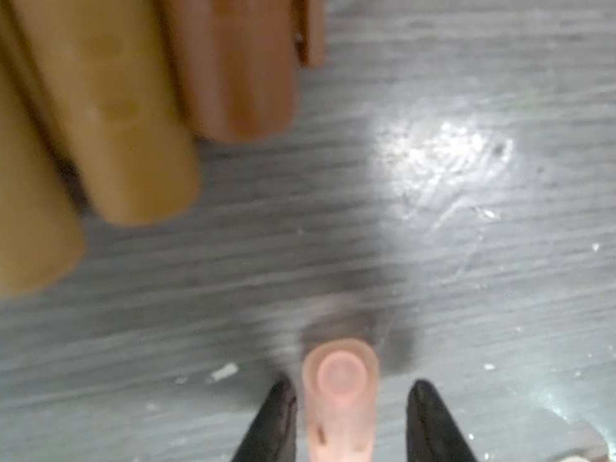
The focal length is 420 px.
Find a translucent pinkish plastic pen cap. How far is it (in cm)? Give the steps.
Location: (340, 372)
Edges: (305, 420), (375, 420)
Size in the image = 375 - 305 = 70 px
Real size ≈ 1.4 cm
Distance = focal length × real size / size in the image = 420 × 1.4 / 70 = 8.4 cm
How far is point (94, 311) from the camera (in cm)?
7.1
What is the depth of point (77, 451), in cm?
9.0
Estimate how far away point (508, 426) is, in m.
0.12
